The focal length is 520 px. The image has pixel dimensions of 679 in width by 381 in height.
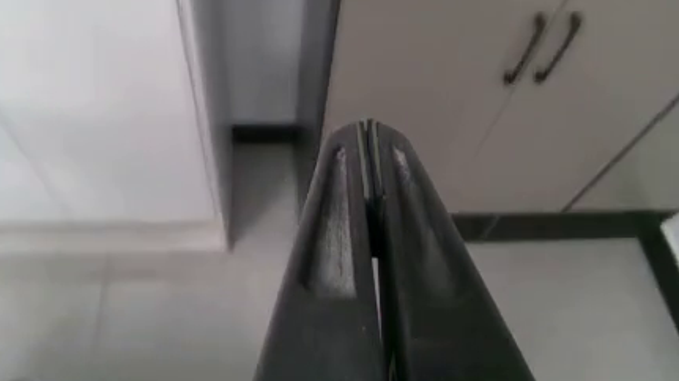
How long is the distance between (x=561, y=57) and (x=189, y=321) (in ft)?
2.908

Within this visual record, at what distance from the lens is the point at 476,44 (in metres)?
0.789

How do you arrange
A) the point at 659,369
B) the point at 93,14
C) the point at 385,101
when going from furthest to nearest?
1. the point at 659,369
2. the point at 385,101
3. the point at 93,14

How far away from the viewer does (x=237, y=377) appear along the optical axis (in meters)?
1.087

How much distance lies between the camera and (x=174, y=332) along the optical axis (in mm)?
1097

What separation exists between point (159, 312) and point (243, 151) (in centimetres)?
41.0

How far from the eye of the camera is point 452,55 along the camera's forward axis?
0.808 metres

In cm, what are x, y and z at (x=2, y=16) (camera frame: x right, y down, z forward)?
(-44.0, -22.7, 65.3)

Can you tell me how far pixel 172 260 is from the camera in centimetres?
114.1

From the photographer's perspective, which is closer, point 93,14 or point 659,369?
point 93,14

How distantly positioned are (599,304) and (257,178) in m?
0.893

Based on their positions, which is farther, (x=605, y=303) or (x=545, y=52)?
(x=605, y=303)

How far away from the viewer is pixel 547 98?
959mm

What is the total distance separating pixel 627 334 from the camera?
128.1 cm

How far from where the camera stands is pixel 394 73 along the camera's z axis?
83.6cm

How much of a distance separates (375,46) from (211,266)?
642mm

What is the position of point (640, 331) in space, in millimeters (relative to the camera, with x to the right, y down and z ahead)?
(736, 345, 1291)

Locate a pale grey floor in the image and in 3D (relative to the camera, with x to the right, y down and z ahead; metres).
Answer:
(144, 326), at (-0.411, 0.286, 1.091)
